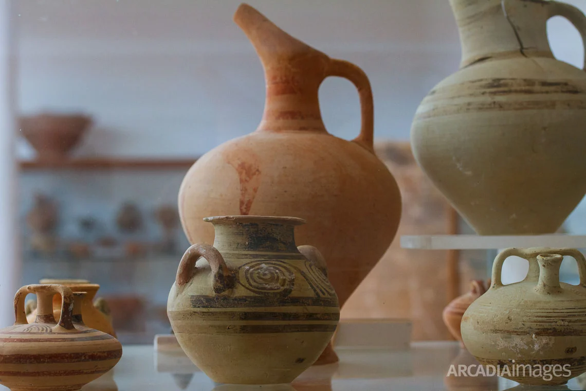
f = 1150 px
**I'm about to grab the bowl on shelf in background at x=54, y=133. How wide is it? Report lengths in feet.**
Approximately 0.5 ft.

